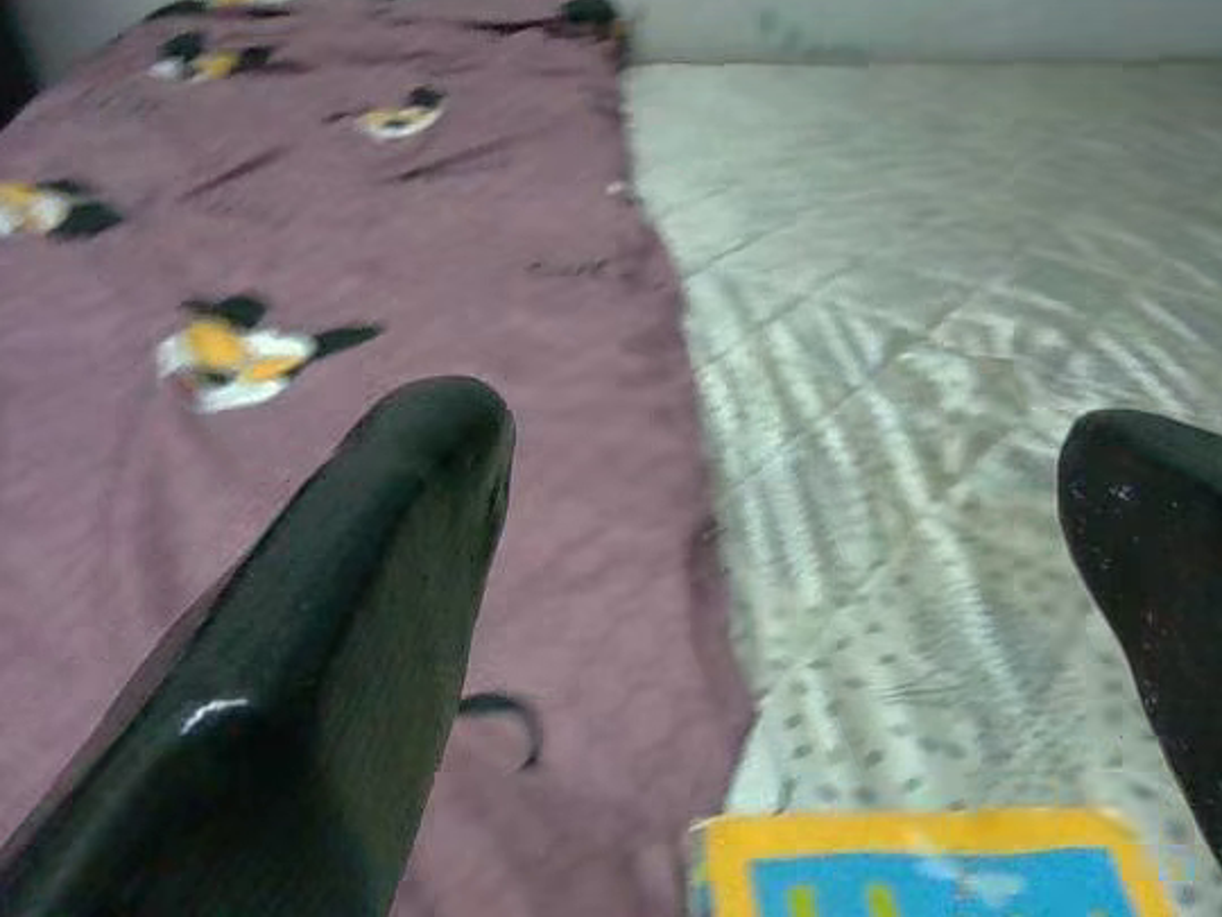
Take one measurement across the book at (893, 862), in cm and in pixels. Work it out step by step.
Physical size ≈ 16.4 cm
Edges: (695, 862), (1152, 862)
Size in pixels = 1152 - 695 = 457 px
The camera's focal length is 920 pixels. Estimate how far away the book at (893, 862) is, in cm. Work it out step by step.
Depth = focal length × physical size / size in pixels = 920 × 16.4 / 457 = 33.0 cm
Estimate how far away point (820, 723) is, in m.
0.38
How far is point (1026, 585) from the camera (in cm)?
44.5
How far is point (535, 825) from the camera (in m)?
0.29
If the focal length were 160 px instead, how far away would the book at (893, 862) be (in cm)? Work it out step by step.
Depth = focal length × physical size / size in pixels = 160 × 16.4 / 457 = 5.7 cm
